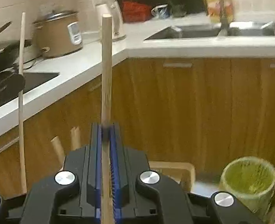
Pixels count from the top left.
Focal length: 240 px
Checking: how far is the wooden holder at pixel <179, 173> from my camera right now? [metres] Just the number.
0.319
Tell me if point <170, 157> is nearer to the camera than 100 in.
Yes
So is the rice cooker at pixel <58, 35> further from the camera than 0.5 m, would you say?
Yes
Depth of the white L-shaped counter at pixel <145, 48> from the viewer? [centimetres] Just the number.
111.9
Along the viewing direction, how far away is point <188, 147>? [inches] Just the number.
51.5
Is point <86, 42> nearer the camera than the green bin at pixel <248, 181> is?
No
